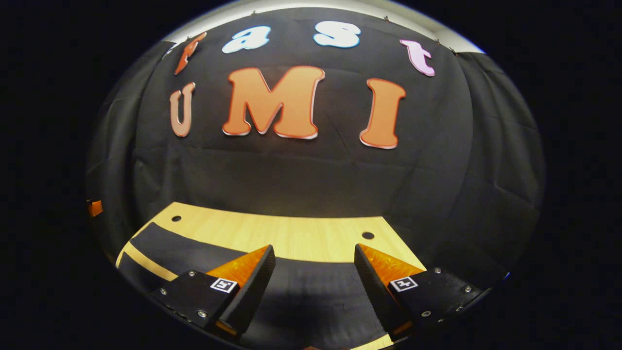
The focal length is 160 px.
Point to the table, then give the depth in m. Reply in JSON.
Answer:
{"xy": [291, 233], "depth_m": 0.572}

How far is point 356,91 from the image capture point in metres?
0.455

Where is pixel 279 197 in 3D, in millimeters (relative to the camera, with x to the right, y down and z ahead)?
(-140, 90, 650)

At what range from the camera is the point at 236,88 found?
43.9 centimetres

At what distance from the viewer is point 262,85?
443mm

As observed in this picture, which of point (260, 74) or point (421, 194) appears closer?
point (260, 74)

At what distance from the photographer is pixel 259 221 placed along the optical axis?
62.9cm

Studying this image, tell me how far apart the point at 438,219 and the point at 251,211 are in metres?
1.131

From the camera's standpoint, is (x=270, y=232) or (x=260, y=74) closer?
(x=260, y=74)

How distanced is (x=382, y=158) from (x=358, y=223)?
345 mm

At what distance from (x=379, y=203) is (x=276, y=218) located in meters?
0.483

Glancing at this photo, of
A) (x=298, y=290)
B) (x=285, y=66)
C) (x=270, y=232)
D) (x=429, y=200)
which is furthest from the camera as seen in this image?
(x=429, y=200)

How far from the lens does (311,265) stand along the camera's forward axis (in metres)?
0.404

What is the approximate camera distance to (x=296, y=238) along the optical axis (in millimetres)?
540

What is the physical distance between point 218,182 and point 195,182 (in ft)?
0.467

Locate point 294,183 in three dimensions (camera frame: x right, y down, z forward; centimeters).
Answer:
(-7.0, 2.3, 62.1)

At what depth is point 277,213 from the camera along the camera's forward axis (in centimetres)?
68.7

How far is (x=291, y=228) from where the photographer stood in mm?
605
